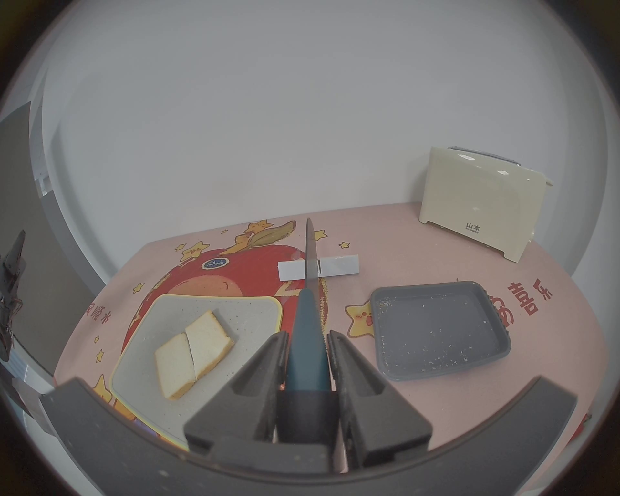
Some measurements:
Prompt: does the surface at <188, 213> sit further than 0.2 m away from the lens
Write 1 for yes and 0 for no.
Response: 1

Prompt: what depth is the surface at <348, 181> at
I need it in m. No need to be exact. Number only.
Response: 0.39

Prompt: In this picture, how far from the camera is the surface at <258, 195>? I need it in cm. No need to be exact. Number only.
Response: 41

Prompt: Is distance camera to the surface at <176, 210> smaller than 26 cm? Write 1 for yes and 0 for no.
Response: 0

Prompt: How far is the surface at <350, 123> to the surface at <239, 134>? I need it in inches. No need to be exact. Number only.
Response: 10

